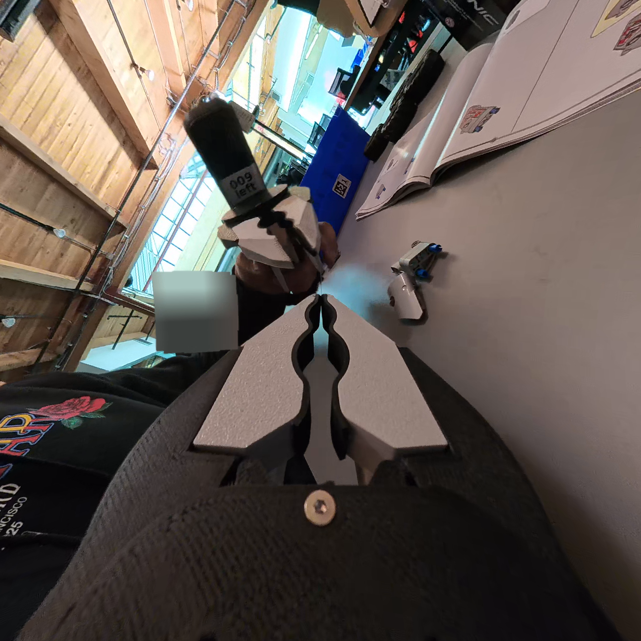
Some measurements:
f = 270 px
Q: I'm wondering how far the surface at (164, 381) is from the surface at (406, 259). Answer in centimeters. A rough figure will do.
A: 37 cm
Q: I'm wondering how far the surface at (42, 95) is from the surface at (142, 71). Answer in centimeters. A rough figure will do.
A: 154 cm
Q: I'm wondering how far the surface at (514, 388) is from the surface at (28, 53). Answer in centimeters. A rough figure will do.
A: 437 cm
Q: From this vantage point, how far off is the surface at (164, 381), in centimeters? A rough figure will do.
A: 39 cm
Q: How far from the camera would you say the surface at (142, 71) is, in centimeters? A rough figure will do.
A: 369 cm
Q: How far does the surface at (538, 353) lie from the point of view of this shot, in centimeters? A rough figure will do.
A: 10 cm
